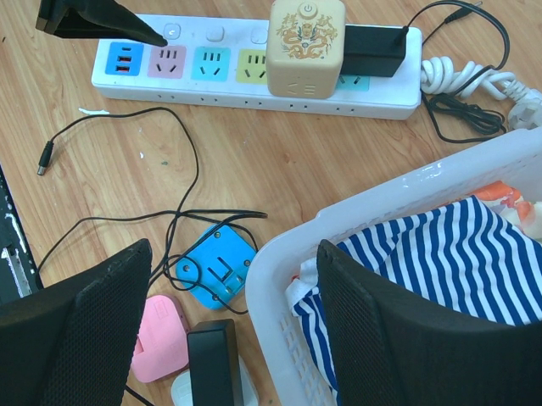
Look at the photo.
To drag a cursor across this photo from the beige plug to the socket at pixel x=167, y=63, which way would you move the mouse, right or left?
=> left
If the socket shifted slightly left in the frame, would the horizontal distance between the socket and the beige plug shrink?
=> no
Dragging the blue-and-white striped cloth at pixel x=449, y=252 to the right in the image: away from the centre or toward the centre?
=> away from the centre
To slide the blue-and-white striped cloth at pixel x=449, y=252 away from the centre of the photo, which side of it should you push on, left or right?
=> left
